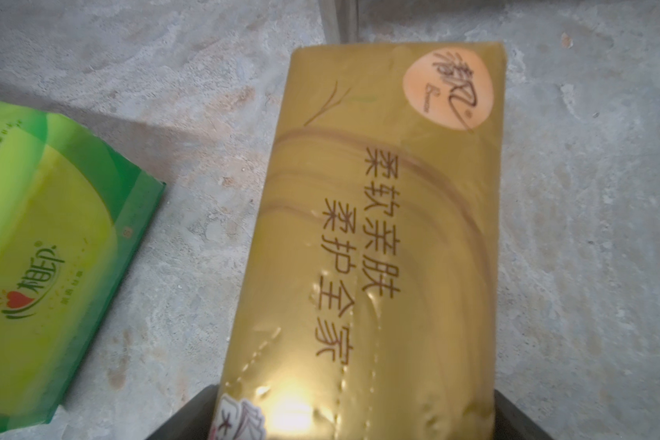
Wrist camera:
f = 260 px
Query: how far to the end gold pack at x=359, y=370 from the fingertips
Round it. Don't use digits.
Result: Three centimetres
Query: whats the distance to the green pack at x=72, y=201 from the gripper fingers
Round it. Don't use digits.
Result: Fifteen centimetres
